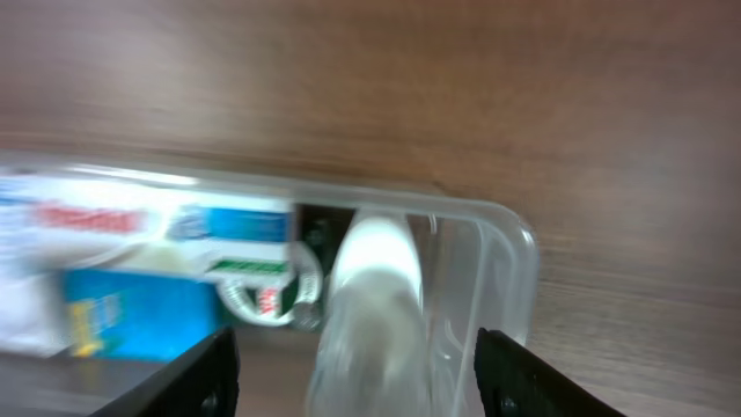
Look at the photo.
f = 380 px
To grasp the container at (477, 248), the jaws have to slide right.
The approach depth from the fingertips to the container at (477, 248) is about 12.3 cm.
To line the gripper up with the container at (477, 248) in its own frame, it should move 6.5 cm right and 4.5 cm down.
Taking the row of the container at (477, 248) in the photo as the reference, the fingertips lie below it.
